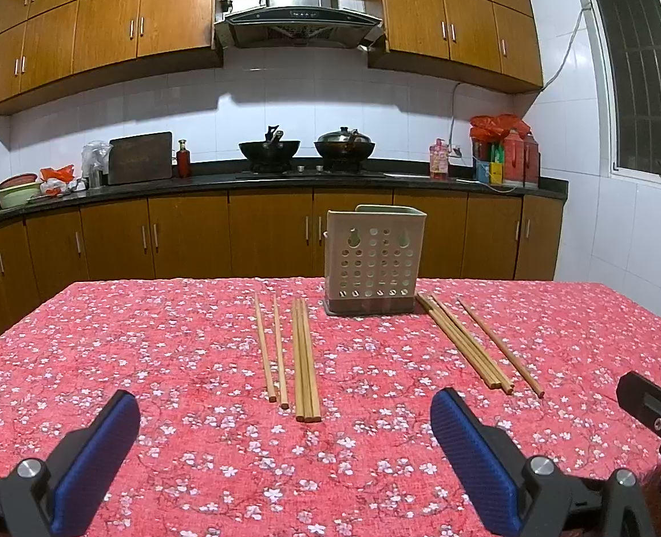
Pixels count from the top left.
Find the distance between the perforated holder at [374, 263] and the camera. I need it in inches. 18.4
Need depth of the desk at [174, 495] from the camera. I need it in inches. 7.1
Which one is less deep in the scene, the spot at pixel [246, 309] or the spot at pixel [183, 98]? spot at pixel [246, 309]
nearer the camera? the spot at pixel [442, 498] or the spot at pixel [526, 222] spot at pixel [442, 498]
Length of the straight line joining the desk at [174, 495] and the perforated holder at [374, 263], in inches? 14.3
